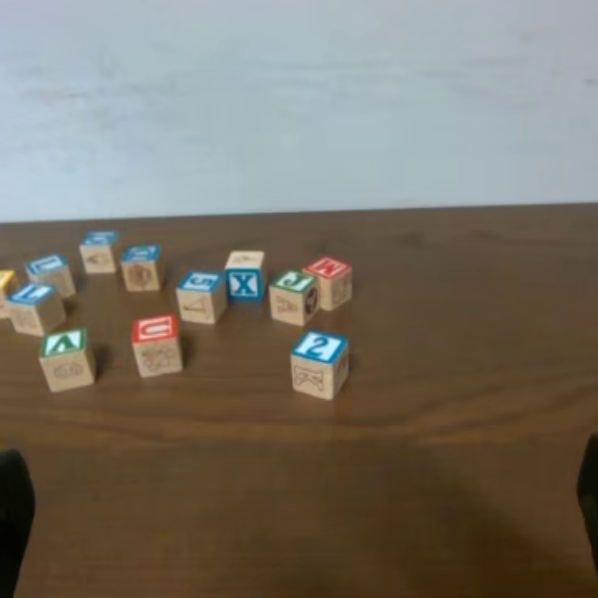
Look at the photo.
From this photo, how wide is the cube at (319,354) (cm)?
3.9 centimeters
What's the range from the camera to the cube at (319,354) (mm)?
344 millimeters
